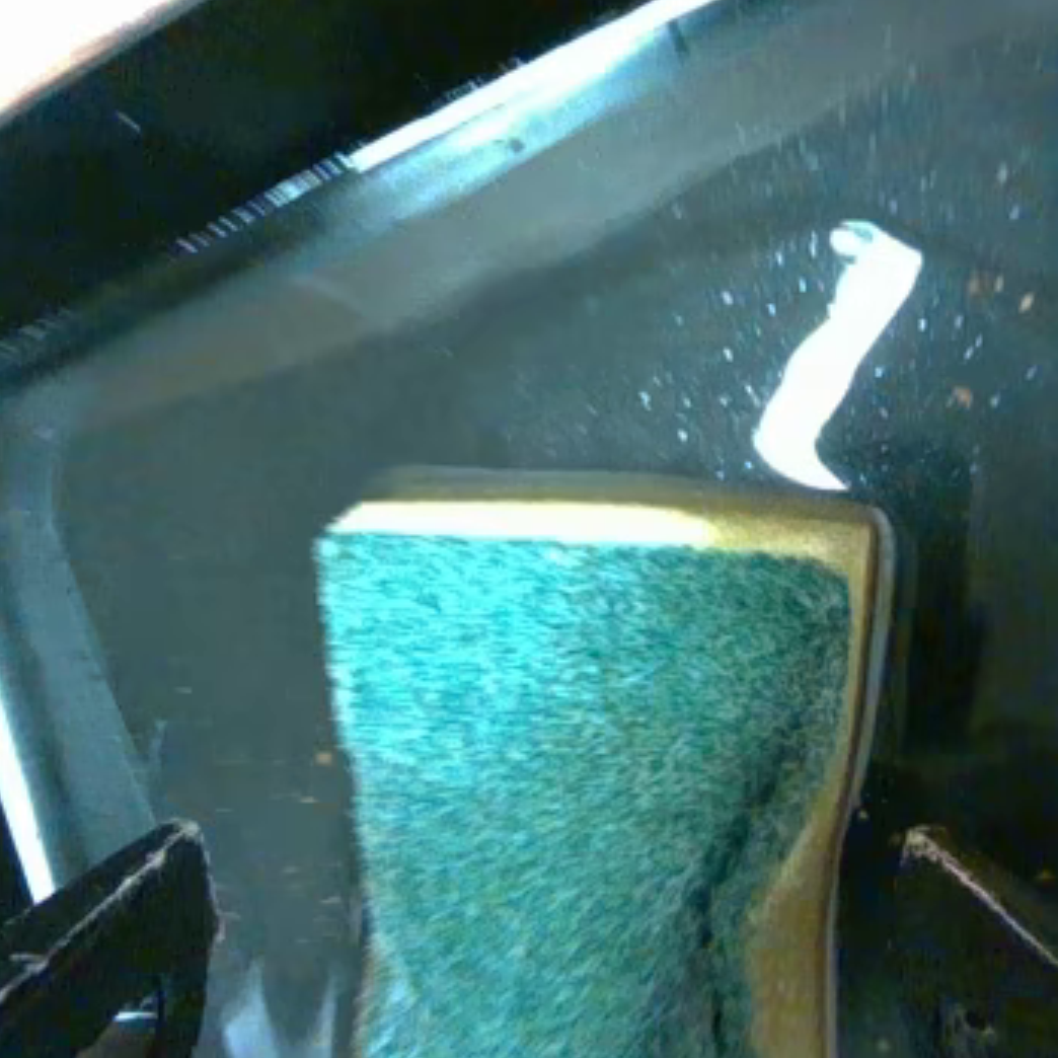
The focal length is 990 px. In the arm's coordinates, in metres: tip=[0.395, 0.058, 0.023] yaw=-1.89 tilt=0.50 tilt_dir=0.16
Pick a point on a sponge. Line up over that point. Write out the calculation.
Sponge: pixel (588, 734)
Spot straight below the gripper: (553, 870)
Gap right in the picture ~ 0.004 m
Gap up in the picture ~ 0.014 m
Picture right, in the arm's axes = (cos(yaw), sin(yaw)) = (cos(-1.89), sin(-1.89)) = (-0.314, -0.949)
Picture up, in the arm's axes = (-sin(yaw), cos(yaw)) = (0.949, -0.314)
Move = gap right * picture right + gap up * picture up = 0.004 * (-0.314, -0.949) + 0.014 * (0.949, -0.314) = (0.012, -0.008) m
Goal = tip + move = (0.395, 0.058) + (0.012, -0.008) = (0.407, 0.050) m
Length of the move = sqrt(0.012**2 + (-0.008)**2) = 0.014 m
Lined up before the move (within 0.02 m)? 0.014 < 0.02, so yes
